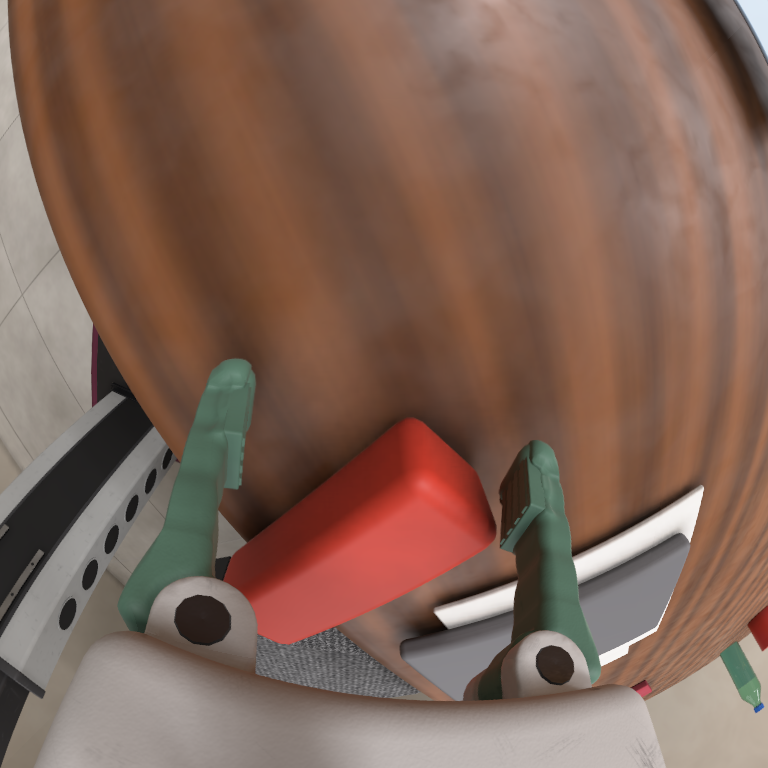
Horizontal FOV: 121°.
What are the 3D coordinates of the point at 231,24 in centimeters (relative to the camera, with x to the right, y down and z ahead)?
(-5.6, -13.2, 7.8)

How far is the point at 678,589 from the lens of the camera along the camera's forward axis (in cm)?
25.0

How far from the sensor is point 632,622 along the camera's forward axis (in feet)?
0.687

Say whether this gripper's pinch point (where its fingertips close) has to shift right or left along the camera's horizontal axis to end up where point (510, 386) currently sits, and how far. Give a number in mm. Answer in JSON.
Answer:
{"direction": "right", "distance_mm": 51}

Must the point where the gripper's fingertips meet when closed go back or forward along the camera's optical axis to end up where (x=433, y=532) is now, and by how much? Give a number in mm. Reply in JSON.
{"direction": "back", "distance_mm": 20}

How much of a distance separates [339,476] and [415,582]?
5.3cm

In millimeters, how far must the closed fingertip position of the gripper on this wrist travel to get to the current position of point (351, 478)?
22

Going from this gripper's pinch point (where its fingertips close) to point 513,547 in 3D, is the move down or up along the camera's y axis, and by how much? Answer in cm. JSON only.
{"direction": "down", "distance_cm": 3.5}

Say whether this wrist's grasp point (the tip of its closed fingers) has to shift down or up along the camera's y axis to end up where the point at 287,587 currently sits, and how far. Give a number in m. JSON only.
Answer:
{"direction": "down", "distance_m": 0.064}

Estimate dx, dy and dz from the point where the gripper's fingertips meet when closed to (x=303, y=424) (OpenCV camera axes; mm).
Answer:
(-35, -2, 13)

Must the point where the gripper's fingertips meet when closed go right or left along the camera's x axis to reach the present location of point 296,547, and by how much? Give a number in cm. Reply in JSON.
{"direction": "left", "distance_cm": 3.5}

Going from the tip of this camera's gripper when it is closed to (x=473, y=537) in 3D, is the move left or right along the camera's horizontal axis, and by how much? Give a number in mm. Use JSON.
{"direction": "right", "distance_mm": 30}

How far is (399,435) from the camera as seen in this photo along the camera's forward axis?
13.2 centimetres

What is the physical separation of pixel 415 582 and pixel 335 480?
0.174 feet

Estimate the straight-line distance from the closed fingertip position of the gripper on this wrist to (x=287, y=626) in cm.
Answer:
11.0

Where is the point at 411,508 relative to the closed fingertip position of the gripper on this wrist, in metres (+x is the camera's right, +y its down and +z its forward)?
(0.007, 0.020, -0.025)

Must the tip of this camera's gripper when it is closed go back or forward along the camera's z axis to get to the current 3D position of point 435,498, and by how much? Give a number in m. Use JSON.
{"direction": "back", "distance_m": 0.025}

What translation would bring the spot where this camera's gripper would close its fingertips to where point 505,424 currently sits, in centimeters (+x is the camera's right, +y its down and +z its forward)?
(5.1, -0.1, 1.6)

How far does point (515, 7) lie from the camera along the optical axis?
0.251 ft

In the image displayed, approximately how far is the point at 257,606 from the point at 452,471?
108mm
